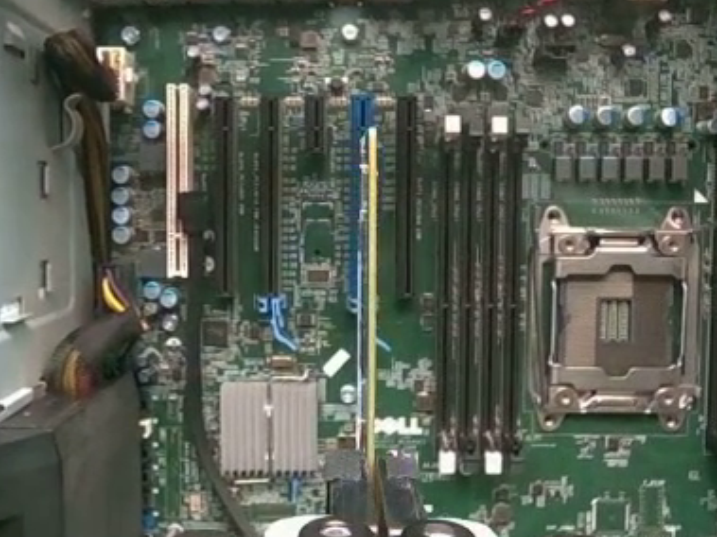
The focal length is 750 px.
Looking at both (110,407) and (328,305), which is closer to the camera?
(110,407)

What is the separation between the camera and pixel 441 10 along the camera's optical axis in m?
0.335

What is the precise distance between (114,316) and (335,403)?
115 millimetres

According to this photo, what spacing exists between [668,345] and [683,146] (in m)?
0.090

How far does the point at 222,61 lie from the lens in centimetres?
33.3

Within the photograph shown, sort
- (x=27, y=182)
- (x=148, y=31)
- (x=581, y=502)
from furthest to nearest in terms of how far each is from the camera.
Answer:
(x=581, y=502)
(x=148, y=31)
(x=27, y=182)

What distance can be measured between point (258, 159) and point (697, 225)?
0.658ft

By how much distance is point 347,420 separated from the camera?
0.348 metres

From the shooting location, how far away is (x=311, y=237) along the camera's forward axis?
341 mm

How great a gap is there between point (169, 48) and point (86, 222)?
0.088 meters

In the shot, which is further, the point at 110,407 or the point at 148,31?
the point at 148,31

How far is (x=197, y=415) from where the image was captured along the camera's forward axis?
13.47 inches

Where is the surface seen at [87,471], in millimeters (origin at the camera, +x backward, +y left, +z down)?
(-254, 94, 70)

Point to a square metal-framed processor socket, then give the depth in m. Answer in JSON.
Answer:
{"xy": [619, 320], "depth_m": 0.346}

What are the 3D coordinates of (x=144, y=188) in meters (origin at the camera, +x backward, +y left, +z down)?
(-0.335, 0.098, -0.037)

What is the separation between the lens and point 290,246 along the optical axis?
34.1 centimetres

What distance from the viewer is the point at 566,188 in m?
0.343

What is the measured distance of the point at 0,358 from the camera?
24.1 centimetres
